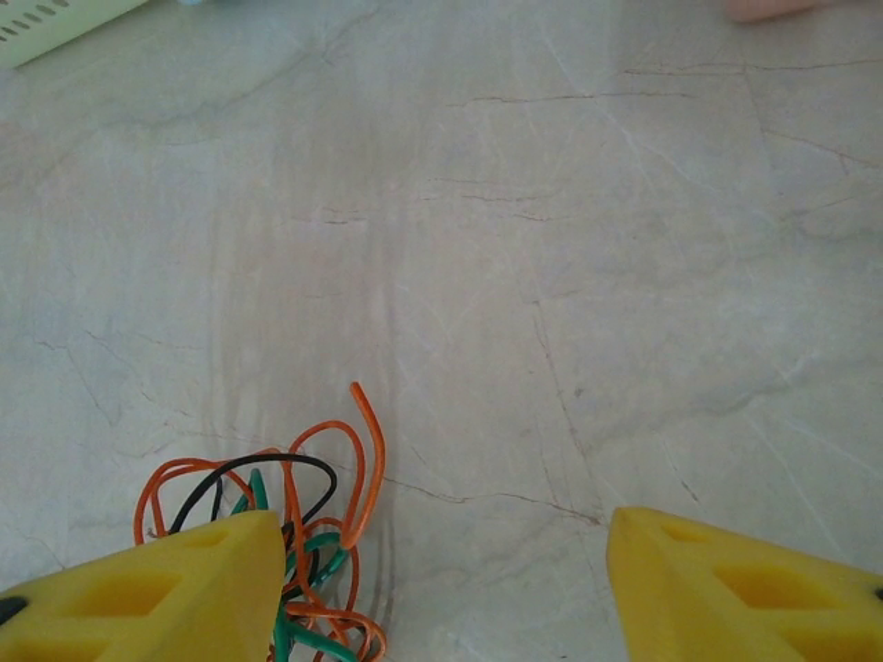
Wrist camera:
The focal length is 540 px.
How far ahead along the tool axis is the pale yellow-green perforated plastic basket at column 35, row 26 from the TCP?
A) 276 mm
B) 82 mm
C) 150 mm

A

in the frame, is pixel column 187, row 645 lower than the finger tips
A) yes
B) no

A

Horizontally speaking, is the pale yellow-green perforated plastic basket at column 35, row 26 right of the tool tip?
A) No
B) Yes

A

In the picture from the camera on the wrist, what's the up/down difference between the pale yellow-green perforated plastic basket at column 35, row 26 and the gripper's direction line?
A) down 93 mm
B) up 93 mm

B

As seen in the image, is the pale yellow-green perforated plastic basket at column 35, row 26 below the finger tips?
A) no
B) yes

A

